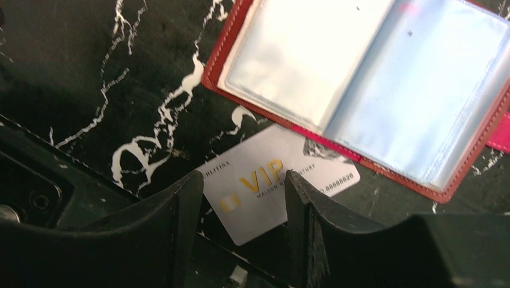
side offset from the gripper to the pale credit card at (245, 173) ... 0.002 m to the right
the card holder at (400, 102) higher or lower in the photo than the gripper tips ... higher
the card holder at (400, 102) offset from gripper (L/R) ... 0.085 m to the right
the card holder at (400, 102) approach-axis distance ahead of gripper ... 0.022 m
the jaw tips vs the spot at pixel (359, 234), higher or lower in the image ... higher
